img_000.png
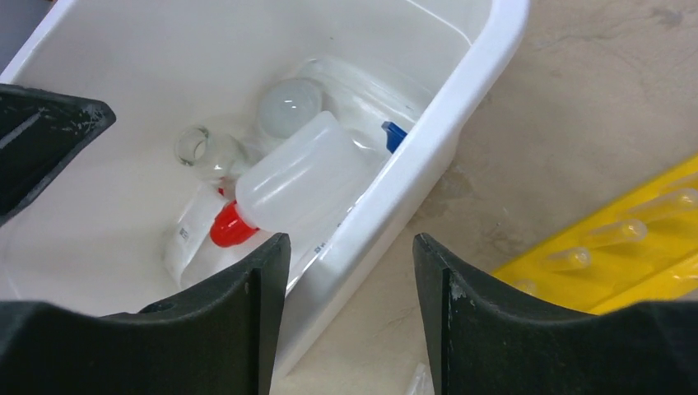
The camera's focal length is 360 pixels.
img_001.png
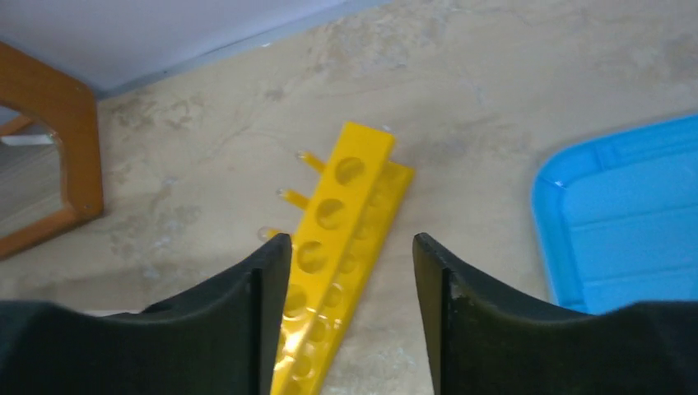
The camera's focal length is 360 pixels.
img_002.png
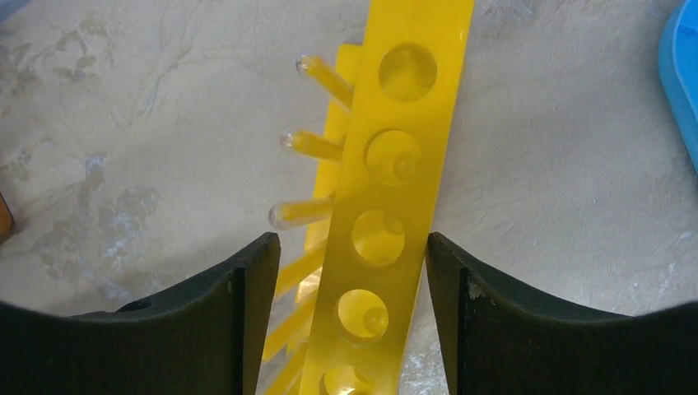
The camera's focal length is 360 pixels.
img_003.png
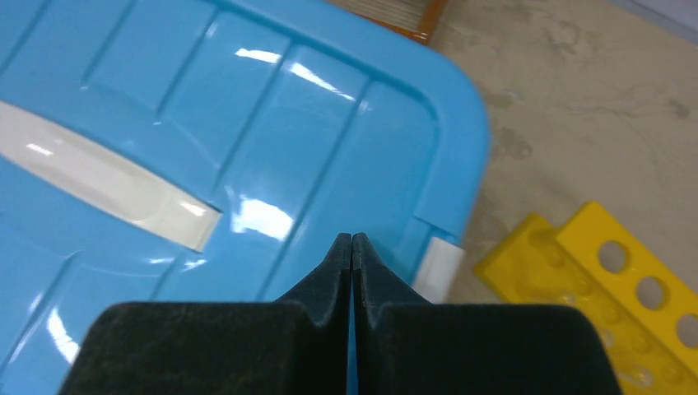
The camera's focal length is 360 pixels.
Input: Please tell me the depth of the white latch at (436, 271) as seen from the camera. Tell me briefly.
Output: Roughly 13.9 cm from the viewpoint.
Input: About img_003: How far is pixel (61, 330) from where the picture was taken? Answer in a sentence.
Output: Pixel (61, 330) sits about 14.7 cm away.
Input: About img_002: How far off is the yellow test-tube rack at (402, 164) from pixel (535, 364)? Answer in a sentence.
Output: I get 8.6 cm.
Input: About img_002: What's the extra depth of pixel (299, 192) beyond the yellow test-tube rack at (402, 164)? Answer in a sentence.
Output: The gap is 10.4 cm.
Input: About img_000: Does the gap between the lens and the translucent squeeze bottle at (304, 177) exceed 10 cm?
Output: yes
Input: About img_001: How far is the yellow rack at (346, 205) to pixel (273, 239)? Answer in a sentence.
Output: It's about 11.1 cm.
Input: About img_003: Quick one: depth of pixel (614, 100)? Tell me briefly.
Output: About 34.2 cm from the camera.
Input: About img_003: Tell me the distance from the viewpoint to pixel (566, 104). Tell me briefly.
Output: 34.3 cm.
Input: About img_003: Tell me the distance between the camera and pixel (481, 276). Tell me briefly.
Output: Around 31.6 cm.
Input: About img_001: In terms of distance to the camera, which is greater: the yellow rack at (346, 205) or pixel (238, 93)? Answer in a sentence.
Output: I think pixel (238, 93).
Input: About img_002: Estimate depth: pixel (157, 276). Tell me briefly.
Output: Close to 26.5 cm.
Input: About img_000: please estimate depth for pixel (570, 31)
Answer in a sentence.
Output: Its depth is about 30.4 cm.
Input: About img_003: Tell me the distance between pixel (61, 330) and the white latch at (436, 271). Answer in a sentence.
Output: It's about 15.8 cm.
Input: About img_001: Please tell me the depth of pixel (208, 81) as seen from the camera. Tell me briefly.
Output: Depth: 42.3 cm.
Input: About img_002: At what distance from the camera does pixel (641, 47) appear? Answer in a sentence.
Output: I'd say 19.3 cm.
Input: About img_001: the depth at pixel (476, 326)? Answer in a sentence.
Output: That's 7.2 cm.
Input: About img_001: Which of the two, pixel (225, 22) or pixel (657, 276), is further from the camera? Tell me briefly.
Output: pixel (225, 22)
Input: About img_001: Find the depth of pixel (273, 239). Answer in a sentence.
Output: That's 13.3 cm.
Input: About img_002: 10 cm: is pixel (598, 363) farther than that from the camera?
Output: no
